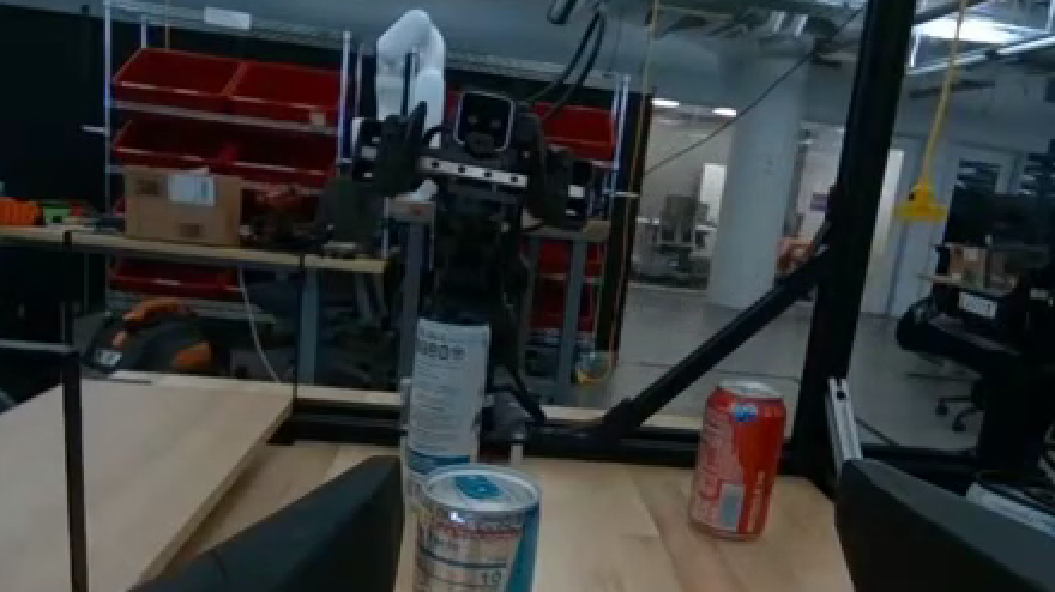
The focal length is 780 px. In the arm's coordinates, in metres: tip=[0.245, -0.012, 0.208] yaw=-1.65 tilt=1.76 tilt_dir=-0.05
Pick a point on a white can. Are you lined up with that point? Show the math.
White can: pixel (480, 502)
Spot straight below the gripper: below the picture
Error right in the picture ≈ -0.039 m
Error up in the picture ≈ 0.201 m
Picture right, in the arm's axes = (cos(yaw), sin(yaw)) = (cos(-1.65), sin(-1.65)) = (-0.079, -0.997)
Picture up, in the arm's axes = (-sin(yaw), cos(yaw)) = (0.997, -0.079)
Move = error right · picture right + error up · picture up = -0.039 · (-0.079, -0.997) + 0.201 · (0.997, -0.079) = (0.203, 0.023) m
Goal = tip + move = (0.245, -0.012) + (0.203, 0.023) = (0.448, 0.011) m
Distance to move = √(0.203² + 0.023²) = 0.204 m
Lined up (within 0.02 m)? 0.204 ≥ 0.02, so no
